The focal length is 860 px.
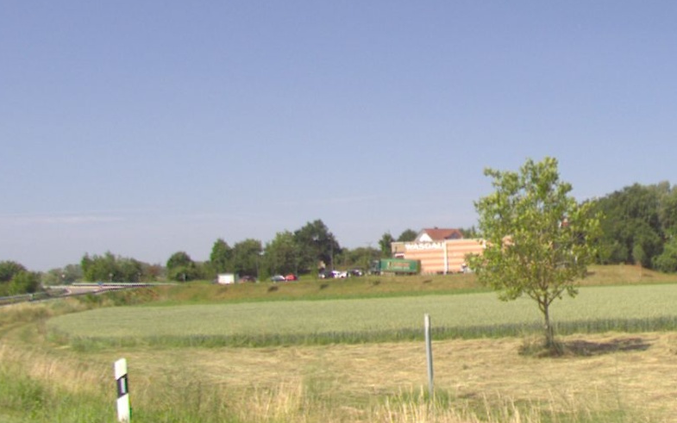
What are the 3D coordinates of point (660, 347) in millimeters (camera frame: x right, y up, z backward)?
(11368, -4608, -28775)

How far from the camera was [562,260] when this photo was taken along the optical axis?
92.0 feet

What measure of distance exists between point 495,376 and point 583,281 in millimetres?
6192

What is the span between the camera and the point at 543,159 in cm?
2748

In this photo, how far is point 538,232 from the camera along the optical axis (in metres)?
27.2

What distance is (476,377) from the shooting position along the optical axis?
24.1 m

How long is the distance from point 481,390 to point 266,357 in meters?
15.2

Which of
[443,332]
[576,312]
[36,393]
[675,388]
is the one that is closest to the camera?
[36,393]

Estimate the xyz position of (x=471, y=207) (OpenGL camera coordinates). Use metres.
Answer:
(4.66, 0.18, -29.65)

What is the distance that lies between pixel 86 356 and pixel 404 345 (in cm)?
1408

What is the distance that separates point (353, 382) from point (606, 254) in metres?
9.29

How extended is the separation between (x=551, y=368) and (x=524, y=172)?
6.44 m

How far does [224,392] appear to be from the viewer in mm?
12864

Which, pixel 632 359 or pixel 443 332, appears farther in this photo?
pixel 443 332

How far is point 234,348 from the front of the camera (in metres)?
40.4

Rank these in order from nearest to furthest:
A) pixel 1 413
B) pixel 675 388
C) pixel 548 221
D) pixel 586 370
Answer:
pixel 1 413
pixel 675 388
pixel 586 370
pixel 548 221

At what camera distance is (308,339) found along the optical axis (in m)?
40.0

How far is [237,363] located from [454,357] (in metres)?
8.30

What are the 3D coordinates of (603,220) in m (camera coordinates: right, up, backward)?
(8.91, -0.23, -28.03)

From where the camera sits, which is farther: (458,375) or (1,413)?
(458,375)

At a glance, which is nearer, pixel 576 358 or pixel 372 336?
pixel 576 358

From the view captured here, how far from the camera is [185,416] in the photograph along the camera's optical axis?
1103 centimetres

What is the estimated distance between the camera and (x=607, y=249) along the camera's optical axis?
88.0 ft
